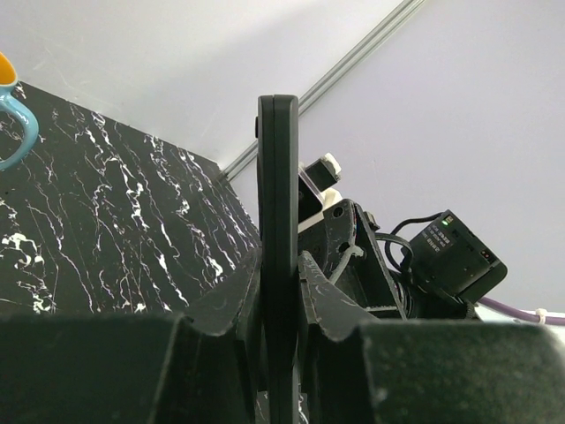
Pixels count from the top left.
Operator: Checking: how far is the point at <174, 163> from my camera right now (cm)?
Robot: 76.7 centimetres
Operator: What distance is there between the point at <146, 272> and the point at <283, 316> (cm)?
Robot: 41.0 centimetres
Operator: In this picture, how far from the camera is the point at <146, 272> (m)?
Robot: 0.476 metres
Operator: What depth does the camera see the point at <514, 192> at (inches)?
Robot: 28.3 inches
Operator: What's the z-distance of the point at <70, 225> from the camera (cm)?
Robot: 42.5 centimetres
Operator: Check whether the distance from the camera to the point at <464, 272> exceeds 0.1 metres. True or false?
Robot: true
